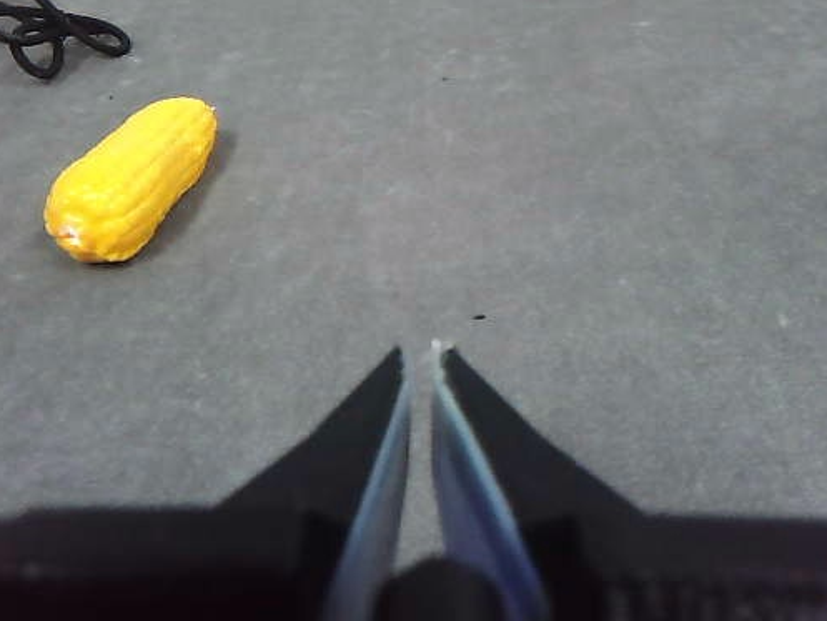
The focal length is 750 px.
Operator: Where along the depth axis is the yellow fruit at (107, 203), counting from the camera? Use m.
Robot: 0.332 metres, roughly.
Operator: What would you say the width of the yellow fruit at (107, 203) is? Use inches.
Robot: 1.8 inches wide.
